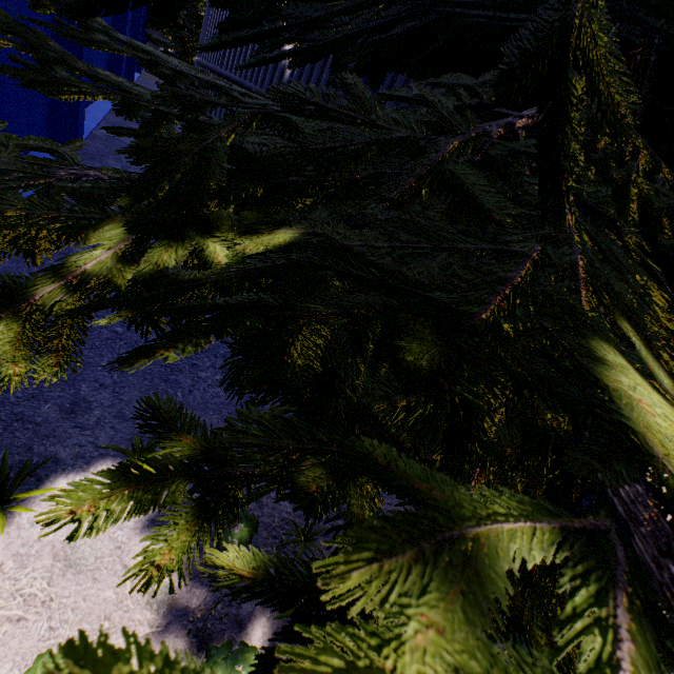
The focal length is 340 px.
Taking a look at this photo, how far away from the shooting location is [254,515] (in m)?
2.68

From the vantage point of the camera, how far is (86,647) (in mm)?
341

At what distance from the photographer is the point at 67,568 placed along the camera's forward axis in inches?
80.3

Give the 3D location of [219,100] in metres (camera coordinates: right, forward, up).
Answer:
(-0.75, 2.15, 1.51)

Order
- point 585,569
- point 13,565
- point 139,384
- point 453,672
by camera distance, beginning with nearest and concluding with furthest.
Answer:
point 453,672 < point 585,569 < point 13,565 < point 139,384

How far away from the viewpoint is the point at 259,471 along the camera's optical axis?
125cm

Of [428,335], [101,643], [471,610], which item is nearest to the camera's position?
[101,643]

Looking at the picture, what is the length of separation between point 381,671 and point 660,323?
2.06 meters

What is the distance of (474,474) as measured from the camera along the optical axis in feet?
5.36

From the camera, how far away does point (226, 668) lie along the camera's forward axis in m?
1.81

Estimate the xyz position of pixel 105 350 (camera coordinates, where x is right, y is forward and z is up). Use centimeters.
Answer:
(-240, 349, -14)

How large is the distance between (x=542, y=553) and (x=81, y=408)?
345cm

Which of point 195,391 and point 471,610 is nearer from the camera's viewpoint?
point 471,610

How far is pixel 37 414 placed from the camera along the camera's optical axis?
268 cm

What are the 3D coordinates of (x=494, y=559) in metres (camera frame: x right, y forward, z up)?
(0.23, 0.49, -0.33)

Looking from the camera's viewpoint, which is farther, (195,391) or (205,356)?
(205,356)

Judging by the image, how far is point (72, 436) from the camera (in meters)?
2.66

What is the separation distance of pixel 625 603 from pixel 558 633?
0.44 feet

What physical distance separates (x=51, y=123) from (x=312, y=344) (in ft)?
33.0

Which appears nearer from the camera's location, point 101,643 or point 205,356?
point 101,643

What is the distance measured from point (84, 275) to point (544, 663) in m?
1.94

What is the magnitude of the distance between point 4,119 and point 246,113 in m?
5.82

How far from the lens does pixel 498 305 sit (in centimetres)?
125
